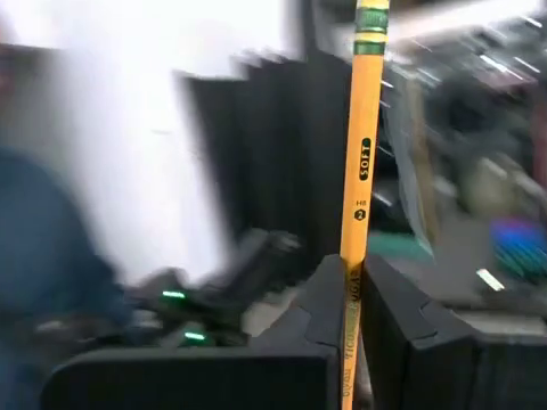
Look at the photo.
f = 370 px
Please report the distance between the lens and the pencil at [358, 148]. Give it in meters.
0.089 meters
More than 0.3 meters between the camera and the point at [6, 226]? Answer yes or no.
yes
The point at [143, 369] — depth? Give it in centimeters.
3.7 centimeters
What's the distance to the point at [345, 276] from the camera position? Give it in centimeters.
8.9 centimeters
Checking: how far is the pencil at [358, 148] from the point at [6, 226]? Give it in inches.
23.7 inches
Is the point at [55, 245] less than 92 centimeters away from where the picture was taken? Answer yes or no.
yes
